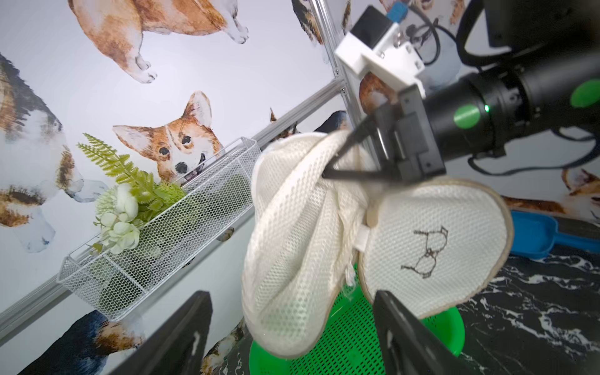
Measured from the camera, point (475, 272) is two hundred twenty-five millimetres away.
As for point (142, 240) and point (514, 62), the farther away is point (142, 240).
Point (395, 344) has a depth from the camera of eighty-four millimetres.
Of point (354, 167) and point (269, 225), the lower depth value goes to point (269, 225).
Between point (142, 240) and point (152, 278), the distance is sixty-eight millimetres.
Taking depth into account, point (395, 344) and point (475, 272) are two hundred ten millimetres apart.
